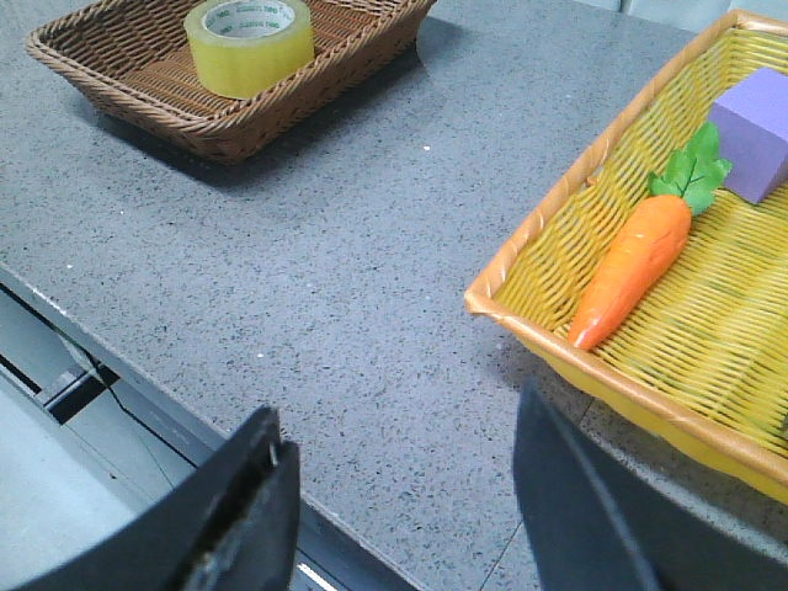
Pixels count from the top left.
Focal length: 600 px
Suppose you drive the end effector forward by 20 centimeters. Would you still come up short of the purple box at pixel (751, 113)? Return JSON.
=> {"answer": true}
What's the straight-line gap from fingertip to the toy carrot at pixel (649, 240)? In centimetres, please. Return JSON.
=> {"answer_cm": 30.8}
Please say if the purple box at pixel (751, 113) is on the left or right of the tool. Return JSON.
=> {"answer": "right"}
